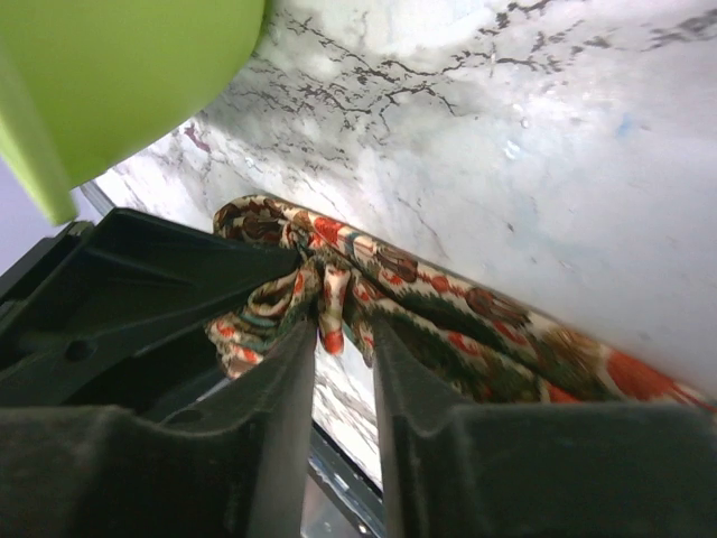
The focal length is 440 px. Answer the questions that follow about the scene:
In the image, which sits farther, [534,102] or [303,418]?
[303,418]

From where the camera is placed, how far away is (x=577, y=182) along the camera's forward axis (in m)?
0.09

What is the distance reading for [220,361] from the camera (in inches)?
7.08

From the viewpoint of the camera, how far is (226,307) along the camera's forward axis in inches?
6.31

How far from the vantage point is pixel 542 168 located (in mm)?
91

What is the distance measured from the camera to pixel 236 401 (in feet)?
0.27

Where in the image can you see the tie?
(336, 280)

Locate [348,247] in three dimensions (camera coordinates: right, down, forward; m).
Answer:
(-0.005, -0.009, 0.159)

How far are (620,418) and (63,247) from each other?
19.9 cm

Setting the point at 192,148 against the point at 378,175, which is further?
the point at 192,148

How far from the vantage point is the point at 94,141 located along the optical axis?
105 mm

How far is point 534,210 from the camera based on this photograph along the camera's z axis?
0.10m

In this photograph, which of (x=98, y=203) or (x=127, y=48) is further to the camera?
(x=98, y=203)

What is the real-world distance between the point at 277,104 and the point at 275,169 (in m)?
0.03

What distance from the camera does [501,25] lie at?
0.272 ft

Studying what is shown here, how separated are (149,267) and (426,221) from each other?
0.338 feet

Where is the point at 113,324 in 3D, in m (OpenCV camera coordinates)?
(-0.082, 0.017, 0.144)

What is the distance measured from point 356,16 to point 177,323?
0.369 ft
